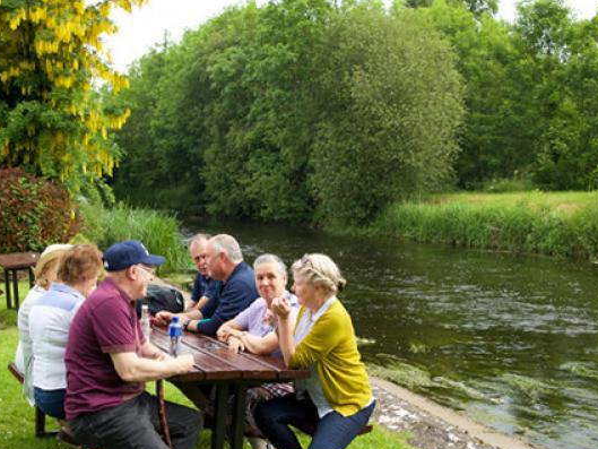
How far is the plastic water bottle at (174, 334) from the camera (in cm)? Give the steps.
Edges: (177, 317), (173, 355)
True span ~ 25.5 cm
Span in the image = sqrt((177 - 173)**2 + (355 - 317)**2) = 38 px
Focal length ~ 920 px
Depth = focal length * true span / span in the image = 920 * 25.5 / 38 = 617.4 cm
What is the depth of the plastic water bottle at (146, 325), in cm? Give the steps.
Edges: (144, 303), (147, 342)
True span ~ 26.1 cm
Span in the image = sqrt((147 - 144)**2 + (342 - 303)**2) = 39 px
Depth = focal length * true span / span in the image = 920 * 26.1 / 39 = 615.7 cm
